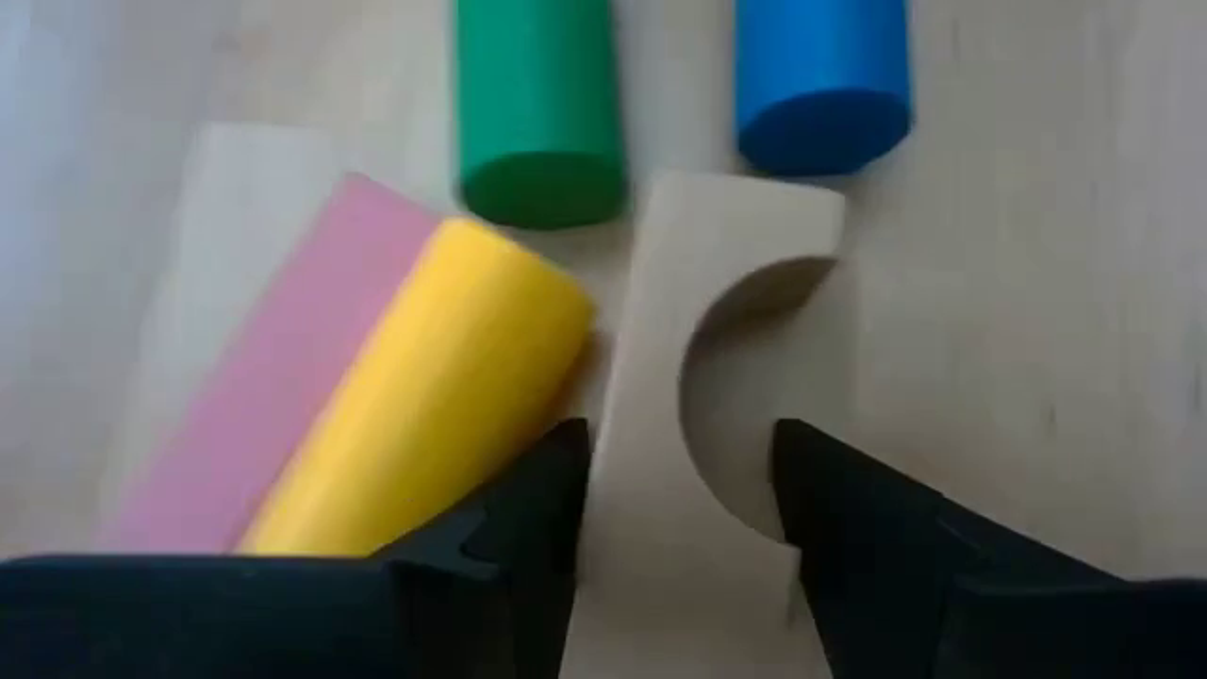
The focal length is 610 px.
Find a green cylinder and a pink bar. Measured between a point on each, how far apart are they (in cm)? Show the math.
Green cylinder: pixel (538, 100), depth ~ 9.4 cm
Pink bar: pixel (191, 508), depth ~ 10.0 cm
Gap across the image ~ 8.7 cm
Depth gap = 10.0 - 9.4 = 0.6 cm
Total distance = sqrt(gap across the image**2 + depth gap**2) = sqrt(8.7**2 + 0.6**2) = 8.7 cm
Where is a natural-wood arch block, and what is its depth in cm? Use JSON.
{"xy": [685, 591], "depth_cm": 7.9}
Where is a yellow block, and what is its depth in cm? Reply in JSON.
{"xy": [438, 408], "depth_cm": 8.7}
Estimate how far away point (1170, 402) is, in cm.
10.6
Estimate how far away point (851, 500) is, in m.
0.08
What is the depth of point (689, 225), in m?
0.09
